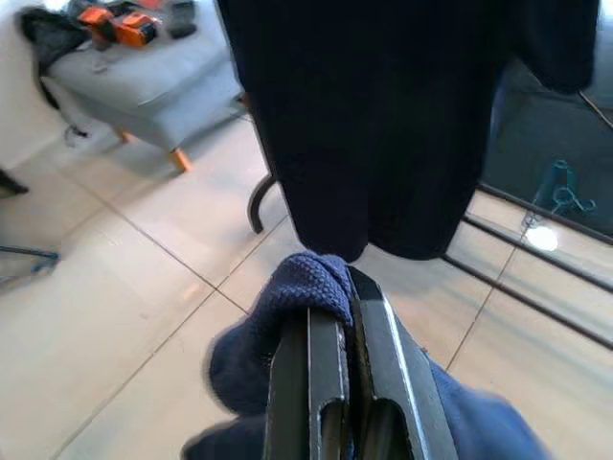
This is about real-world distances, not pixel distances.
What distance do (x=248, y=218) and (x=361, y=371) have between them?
0.95 m

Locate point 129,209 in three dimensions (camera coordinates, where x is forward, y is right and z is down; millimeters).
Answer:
(1205, -555, -48)

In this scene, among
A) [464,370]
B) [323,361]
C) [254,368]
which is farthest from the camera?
[464,370]

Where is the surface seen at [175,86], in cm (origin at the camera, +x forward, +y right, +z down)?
(100.8, -34.4, -36.0)

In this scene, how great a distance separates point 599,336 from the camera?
2.372 ft

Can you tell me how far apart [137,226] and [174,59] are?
1.597 feet

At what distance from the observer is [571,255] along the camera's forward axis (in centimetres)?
84.7

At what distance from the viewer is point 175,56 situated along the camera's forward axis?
102.3 cm

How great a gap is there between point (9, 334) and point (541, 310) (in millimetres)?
1261

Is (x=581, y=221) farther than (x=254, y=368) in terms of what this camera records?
Yes

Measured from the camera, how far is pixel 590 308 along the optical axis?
0.76 metres

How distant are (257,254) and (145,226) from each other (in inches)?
15.24

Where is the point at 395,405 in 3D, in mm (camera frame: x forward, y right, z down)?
(64, 15, 30)

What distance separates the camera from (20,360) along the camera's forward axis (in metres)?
0.93

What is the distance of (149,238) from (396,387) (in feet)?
3.76

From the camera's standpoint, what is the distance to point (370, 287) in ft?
0.28

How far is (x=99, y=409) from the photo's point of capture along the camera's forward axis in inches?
32.67

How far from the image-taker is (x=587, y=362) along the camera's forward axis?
27.76 inches

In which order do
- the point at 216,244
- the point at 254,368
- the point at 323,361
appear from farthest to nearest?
1. the point at 216,244
2. the point at 254,368
3. the point at 323,361

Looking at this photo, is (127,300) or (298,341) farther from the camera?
(127,300)

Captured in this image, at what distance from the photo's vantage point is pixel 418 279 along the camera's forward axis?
2.847ft

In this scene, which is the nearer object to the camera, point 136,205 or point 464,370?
point 464,370

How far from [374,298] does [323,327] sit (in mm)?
14
